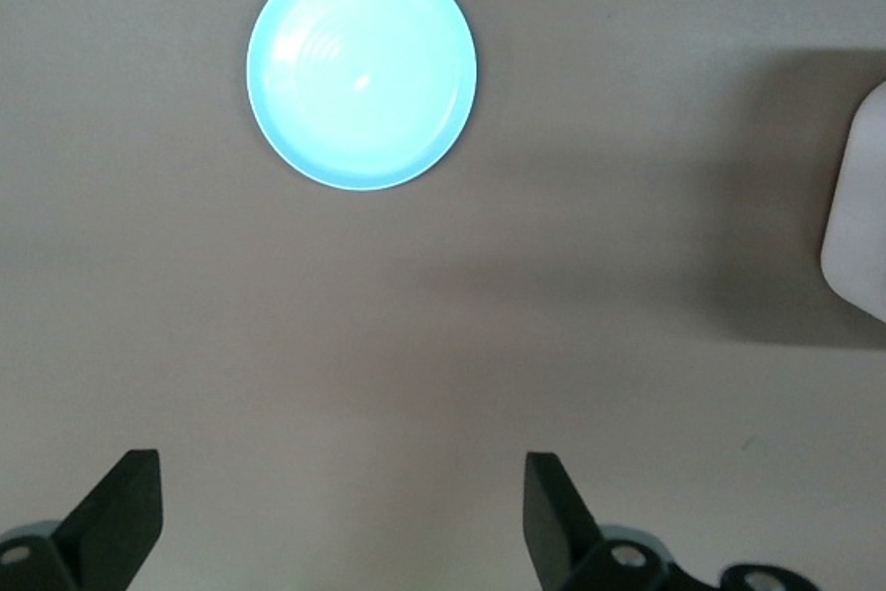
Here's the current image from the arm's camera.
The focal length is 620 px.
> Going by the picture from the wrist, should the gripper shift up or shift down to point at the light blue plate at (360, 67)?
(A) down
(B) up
B
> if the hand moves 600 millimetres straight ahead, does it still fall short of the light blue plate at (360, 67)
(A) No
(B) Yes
A
